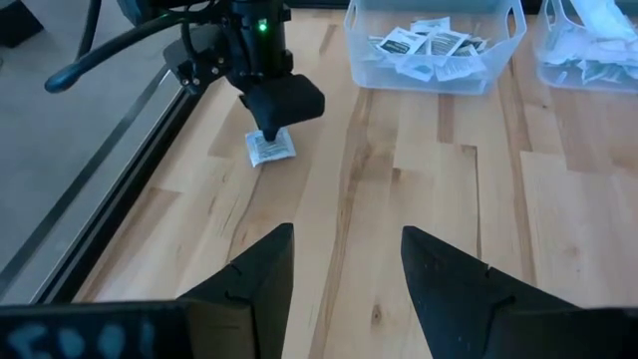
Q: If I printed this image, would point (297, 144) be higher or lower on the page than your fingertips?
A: Higher.
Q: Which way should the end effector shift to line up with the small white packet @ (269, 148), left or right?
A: Left.
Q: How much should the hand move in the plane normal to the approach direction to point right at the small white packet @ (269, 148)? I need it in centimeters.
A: Left 7.2cm / down 3.6cm.
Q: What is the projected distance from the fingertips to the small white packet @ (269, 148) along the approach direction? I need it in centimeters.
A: Approx. 27.2cm.
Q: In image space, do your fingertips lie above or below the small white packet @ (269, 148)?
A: Below.
